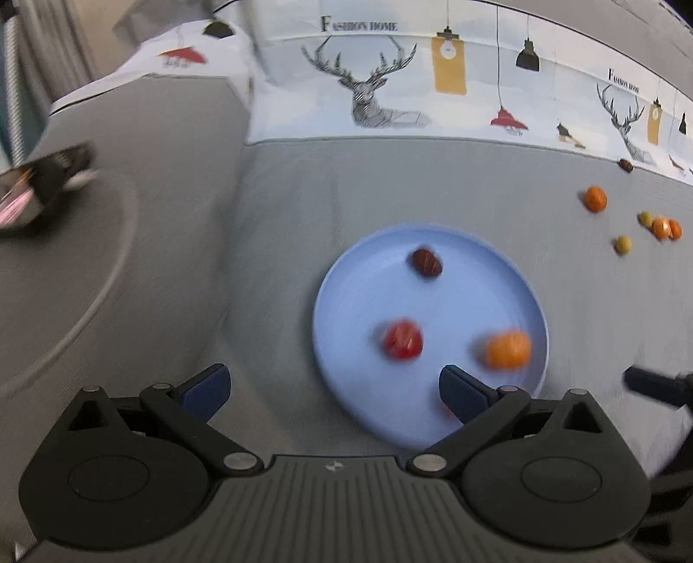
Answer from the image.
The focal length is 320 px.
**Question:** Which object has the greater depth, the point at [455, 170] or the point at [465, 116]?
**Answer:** the point at [465, 116]

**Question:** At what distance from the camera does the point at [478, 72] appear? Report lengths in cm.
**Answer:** approx. 43.5 centimeters

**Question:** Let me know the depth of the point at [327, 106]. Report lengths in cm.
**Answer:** approx. 45.8 centimeters

